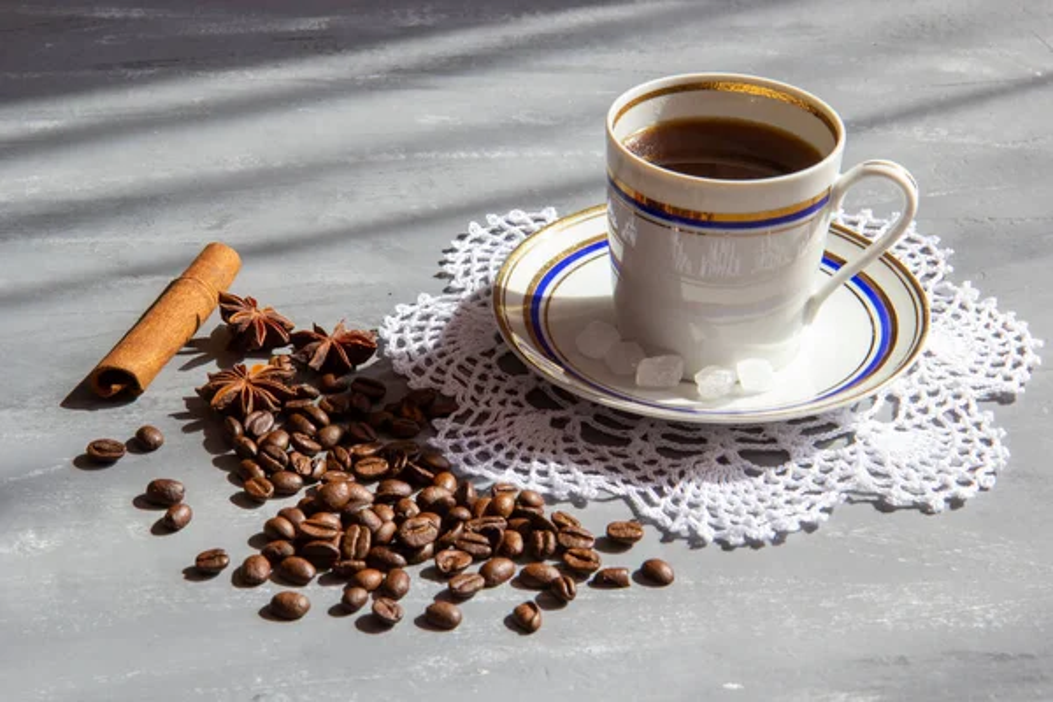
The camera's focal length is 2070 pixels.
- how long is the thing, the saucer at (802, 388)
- Looks like 136 mm.
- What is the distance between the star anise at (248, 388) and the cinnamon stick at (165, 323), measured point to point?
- roughly 44 mm
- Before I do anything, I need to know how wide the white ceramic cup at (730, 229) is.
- Best guess: 82 mm.
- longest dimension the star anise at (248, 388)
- Looks like 28 mm.
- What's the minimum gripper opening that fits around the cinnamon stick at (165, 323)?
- Around 16 mm, I'd say.
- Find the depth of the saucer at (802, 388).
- Close to 638 mm.
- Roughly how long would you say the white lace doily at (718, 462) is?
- I'd guess 190 mm.
